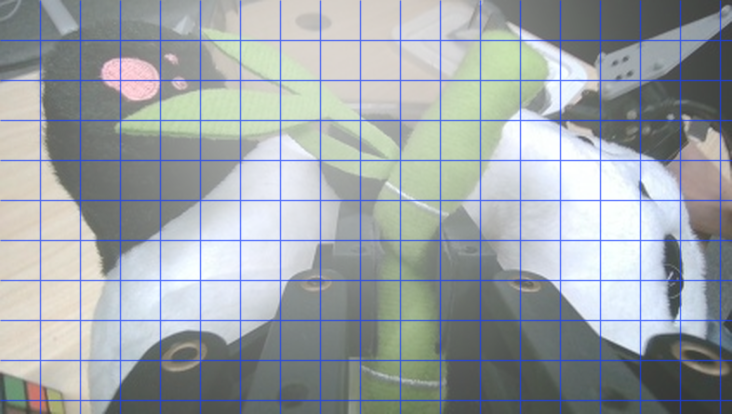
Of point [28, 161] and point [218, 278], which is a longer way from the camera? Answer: point [28, 161]
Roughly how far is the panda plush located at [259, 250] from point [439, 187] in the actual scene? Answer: approximately 4.5 centimeters
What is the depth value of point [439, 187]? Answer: approximately 8.5 centimeters
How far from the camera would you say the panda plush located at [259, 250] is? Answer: approximately 9.0 centimeters
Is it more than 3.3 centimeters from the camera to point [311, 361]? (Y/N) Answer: Y
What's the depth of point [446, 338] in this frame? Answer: approximately 8.0 centimeters
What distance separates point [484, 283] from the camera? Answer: approximately 7.6 centimeters
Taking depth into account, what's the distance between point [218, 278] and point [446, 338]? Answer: approximately 5.2 centimeters
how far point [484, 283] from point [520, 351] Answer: approximately 2.0 centimeters
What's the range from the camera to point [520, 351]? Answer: approximately 5.7 centimeters
